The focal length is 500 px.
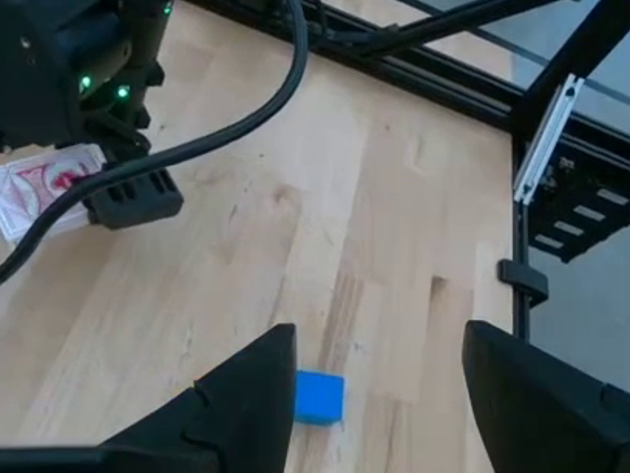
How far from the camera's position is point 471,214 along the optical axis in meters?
0.55

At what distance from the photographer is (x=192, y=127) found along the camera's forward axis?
0.50m

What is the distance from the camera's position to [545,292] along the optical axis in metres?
0.51

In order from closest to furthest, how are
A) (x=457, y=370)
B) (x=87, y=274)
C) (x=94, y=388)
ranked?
(x=94, y=388)
(x=87, y=274)
(x=457, y=370)

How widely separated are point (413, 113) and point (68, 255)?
0.41 meters

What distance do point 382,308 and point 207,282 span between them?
157 mm

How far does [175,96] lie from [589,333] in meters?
1.59

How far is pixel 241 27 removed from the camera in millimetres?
595

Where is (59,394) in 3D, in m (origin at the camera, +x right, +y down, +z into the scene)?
(-0.177, 0.110, 0.348)

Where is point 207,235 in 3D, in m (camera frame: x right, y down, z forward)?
(-0.094, 0.000, 0.443)

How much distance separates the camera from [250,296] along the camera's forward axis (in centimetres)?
42.6

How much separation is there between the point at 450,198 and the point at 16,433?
1.461ft

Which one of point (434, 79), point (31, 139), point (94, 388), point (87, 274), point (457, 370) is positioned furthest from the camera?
point (434, 79)

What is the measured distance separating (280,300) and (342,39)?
34.0 cm

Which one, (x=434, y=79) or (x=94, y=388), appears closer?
(x=94, y=388)

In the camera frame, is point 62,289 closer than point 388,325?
Yes

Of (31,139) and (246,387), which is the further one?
(31,139)

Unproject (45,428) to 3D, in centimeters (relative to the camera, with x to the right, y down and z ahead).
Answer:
(-18.1, 12.9, 33.5)

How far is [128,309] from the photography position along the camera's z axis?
0.39 m

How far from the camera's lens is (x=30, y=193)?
1.298 feet

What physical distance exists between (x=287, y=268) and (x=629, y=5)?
42.0cm

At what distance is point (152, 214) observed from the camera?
0.34m

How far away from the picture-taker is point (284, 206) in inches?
18.96
